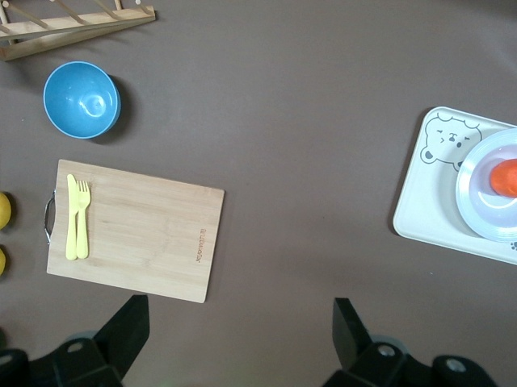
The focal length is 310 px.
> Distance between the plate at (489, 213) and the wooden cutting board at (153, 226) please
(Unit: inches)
It comes to 26.7 inches.
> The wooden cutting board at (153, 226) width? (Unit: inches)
I'd put it at 12.8 inches.
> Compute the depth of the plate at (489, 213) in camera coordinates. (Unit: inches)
Looks like 24.8 inches.
